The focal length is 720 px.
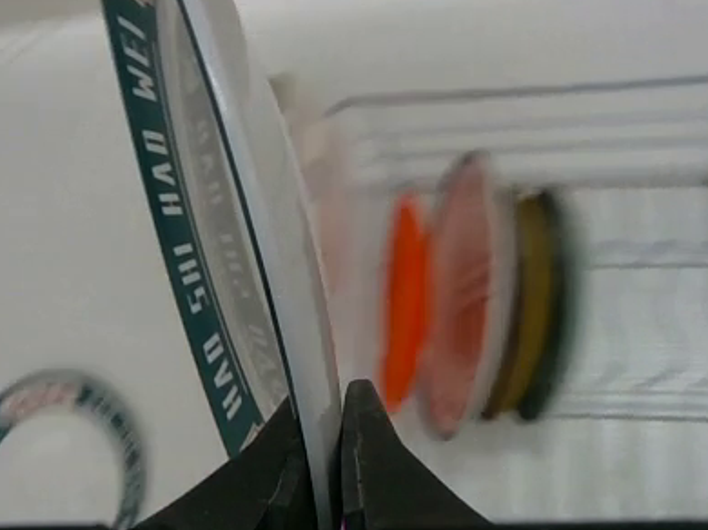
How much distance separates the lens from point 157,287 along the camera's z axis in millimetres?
601

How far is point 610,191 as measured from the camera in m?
0.531

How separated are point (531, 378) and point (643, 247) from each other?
183 millimetres

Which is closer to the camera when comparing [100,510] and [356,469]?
[356,469]

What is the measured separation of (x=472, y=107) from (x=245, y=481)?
0.524 m

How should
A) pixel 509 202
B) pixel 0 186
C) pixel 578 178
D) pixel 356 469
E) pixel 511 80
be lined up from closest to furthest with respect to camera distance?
pixel 356 469 < pixel 509 202 < pixel 578 178 < pixel 511 80 < pixel 0 186

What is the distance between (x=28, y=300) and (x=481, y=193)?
433mm

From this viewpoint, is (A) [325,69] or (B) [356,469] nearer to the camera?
(B) [356,469]

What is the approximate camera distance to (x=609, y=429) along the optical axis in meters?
0.480

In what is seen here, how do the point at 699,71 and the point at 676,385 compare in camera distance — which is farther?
the point at 699,71

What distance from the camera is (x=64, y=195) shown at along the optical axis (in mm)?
656

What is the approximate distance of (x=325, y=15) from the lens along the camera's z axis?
649mm

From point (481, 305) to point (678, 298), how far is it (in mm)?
210

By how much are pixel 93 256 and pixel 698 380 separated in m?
0.490

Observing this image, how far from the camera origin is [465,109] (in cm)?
58.0

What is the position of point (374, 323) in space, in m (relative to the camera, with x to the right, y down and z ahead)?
(0.016, 0.045, 0.540)

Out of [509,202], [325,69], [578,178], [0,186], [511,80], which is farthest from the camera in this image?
[0,186]

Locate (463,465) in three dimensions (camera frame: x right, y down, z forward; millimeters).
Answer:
(77, 141, 496)

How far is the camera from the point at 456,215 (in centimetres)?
40.0

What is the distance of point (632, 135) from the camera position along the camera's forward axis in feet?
1.775

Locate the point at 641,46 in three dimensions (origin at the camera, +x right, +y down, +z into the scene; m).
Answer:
(0.226, -0.171, 0.566)

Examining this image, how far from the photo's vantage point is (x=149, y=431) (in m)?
0.562

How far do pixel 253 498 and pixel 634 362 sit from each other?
455 millimetres
